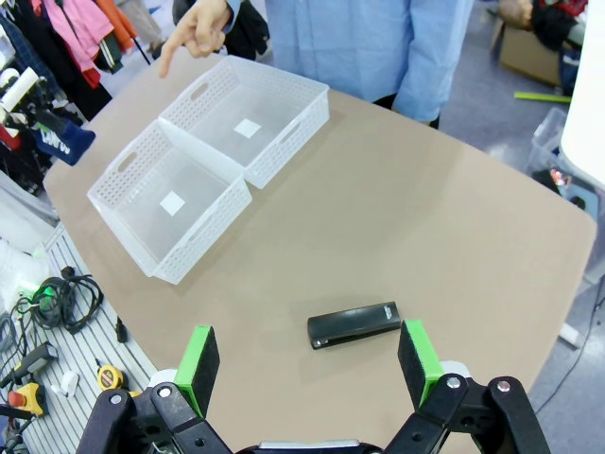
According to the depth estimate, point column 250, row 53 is 2155 millimetres from the camera.
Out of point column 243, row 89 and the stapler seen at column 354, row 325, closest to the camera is the stapler seen at column 354, row 325.
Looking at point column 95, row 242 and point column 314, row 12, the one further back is point column 95, row 242.
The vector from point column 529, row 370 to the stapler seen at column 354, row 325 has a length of 247 millimetres.
